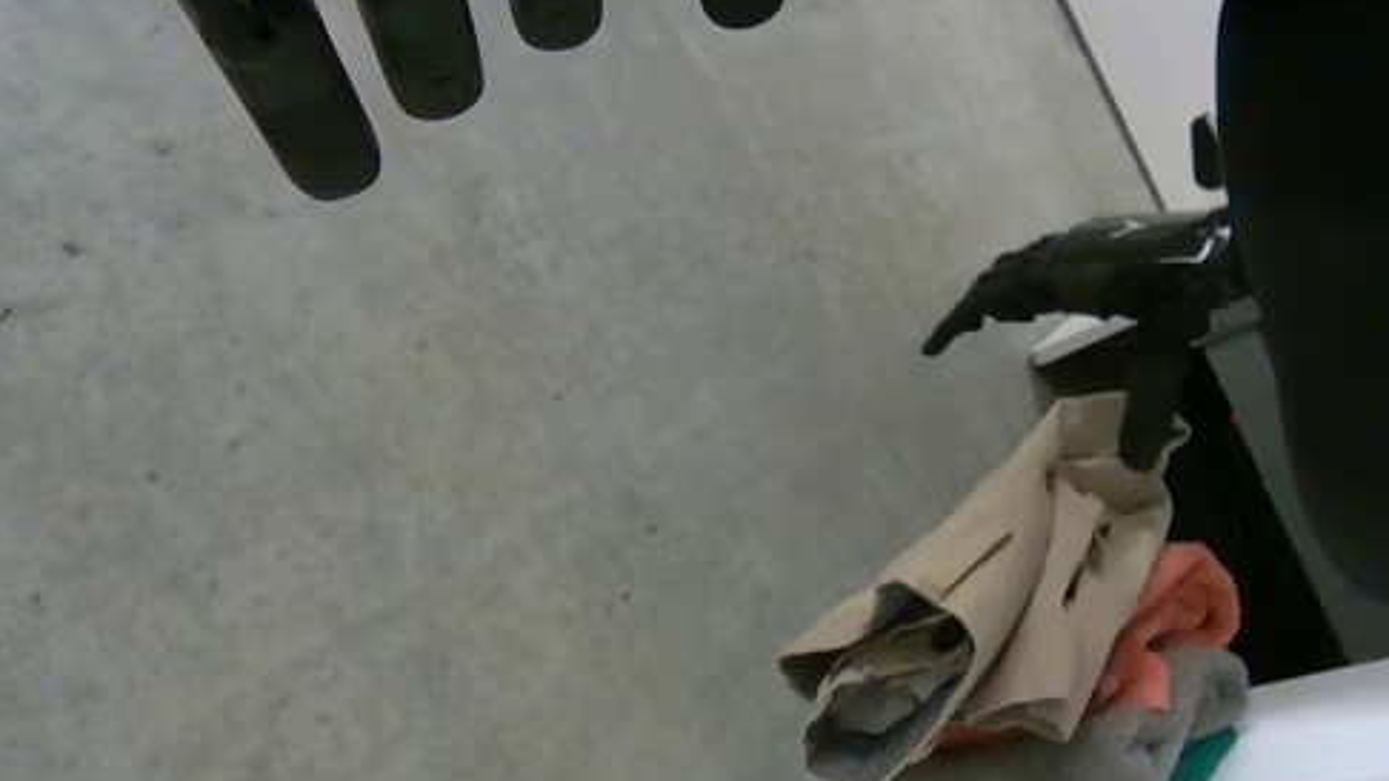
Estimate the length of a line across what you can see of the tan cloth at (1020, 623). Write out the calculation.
True size ≈ 10.9 cm
Edge pixels: (935, 530), (1087, 697)
Size in pixels = sqrt((1087 - 935)^2 + (697 - 530)^2) = 226 px
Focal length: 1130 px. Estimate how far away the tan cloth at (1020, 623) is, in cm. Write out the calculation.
Depth = focal length * true size / size in pixels = 1130 * 10.9 / 226 = 54.5 cm
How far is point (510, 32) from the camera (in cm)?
107.3
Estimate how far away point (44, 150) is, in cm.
69.7
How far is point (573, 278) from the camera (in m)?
1.029
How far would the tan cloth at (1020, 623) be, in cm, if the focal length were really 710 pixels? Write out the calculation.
Depth = focal length * true size / size in pixels = 710 * 10.9 / 226 = 34.2 cm
